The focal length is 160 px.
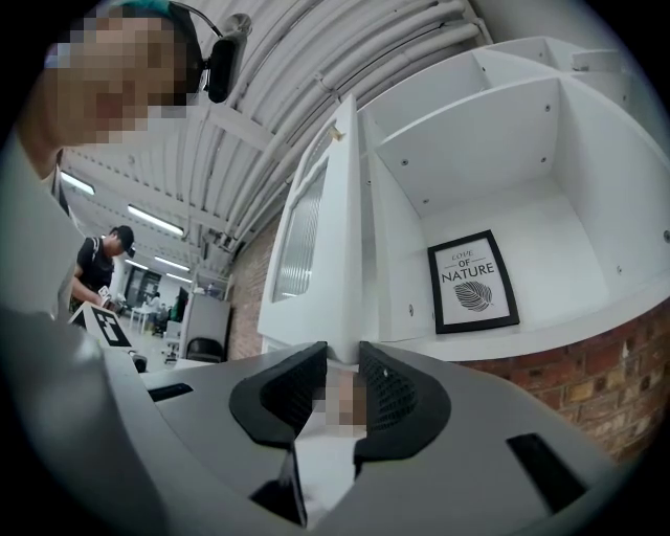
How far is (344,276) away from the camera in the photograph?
0.405 feet

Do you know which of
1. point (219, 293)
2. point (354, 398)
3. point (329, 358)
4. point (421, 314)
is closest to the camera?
point (329, 358)

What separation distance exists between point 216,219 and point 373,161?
10.344ft

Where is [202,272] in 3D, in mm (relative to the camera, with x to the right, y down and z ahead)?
(-2362, 118, 2189)

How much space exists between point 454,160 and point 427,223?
172 mm

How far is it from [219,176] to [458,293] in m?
2.55

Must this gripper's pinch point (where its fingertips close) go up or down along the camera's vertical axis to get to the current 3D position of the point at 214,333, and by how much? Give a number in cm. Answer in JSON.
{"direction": "down", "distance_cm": 80.8}

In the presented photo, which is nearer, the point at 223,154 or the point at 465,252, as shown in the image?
the point at 465,252

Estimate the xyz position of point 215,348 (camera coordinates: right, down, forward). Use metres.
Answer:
(-1.589, 1.038, 1.550)

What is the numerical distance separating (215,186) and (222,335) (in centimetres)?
203.0

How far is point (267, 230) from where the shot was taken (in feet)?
5.89

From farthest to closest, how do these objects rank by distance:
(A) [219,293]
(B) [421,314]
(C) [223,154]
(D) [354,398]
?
(A) [219,293] → (C) [223,154] → (D) [354,398] → (B) [421,314]

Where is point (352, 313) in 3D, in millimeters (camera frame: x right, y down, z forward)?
(8, 36, 116)

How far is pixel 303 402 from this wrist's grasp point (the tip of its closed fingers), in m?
0.04

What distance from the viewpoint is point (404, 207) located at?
279 mm

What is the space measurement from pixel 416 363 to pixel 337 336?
5.9cm

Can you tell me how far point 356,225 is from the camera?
13.9 centimetres

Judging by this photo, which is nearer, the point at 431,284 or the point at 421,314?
the point at 421,314

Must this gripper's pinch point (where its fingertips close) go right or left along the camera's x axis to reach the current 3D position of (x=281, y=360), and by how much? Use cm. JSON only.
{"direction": "left", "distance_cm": 2.5}

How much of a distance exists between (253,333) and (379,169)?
142.3cm

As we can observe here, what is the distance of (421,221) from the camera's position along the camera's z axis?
393 mm

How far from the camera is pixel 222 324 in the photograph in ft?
5.65

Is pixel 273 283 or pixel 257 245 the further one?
pixel 257 245

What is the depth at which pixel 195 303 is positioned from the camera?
1526mm

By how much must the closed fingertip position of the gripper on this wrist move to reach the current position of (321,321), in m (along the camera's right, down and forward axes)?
(-0.009, -0.006, 0.020)

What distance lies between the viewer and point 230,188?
1.80m

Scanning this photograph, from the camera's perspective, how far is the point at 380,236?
0.562ft
